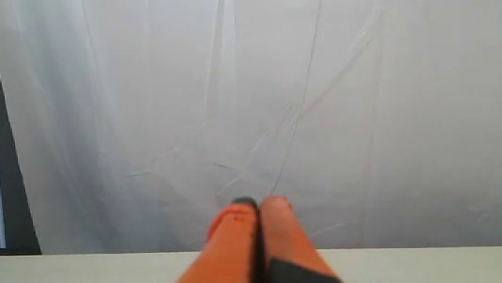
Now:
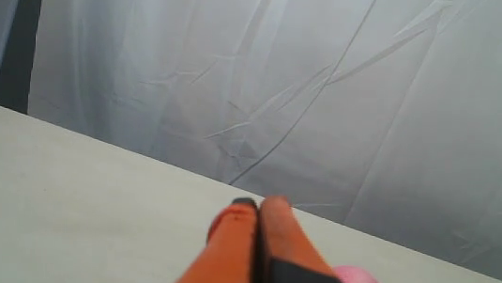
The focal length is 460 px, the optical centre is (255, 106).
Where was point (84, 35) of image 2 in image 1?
[61, 151]
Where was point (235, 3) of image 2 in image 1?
[188, 76]
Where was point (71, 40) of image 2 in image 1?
[51, 159]
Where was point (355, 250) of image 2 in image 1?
[375, 273]
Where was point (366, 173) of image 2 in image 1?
[367, 183]
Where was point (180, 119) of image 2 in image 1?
[176, 196]
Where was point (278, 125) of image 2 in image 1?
[268, 169]
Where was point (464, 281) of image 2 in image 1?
[489, 262]
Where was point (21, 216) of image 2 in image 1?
out of view
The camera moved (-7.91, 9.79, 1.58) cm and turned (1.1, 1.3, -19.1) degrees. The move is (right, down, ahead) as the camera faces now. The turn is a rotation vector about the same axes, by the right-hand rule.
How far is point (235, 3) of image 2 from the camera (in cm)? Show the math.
In image 1: (188, 76)
Lens distortion: small
Corrected for the turn = (188, 76) rotated by (-1.1, -1.3, 19.1) degrees = (190, 63)
Shift in y = 63 - 3 = 60 px
Pixels from centre = 63 - 106 = -43 px
Depth = (focal length * move down - pixels from centre * move ahead) / shift = (460 * 9.79 - (-43) * 1.58) / 60 = (4503.4 - (-67.94)) / 60 = 4571.34 / 60 = 76.2 cm
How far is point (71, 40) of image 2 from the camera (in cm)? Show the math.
In image 1: (51, 159)
Lens distortion: small
Corrected for the turn = (51, 159) rotated by (-1.1, -1.3, 19.1) degrees = (31, 96)
Shift in y = 96 - 40 = 56 px
Pixels from centre = 96 - 106 = -10 px
Depth = (focal length * move down - pixels from centre * move ahead) / shift = (460 * 9.79 - (-10) * 1.58) / 56 = (4503.4 - (-15.8)) / 56 = 4519.2 / 56 = 80.7 cm
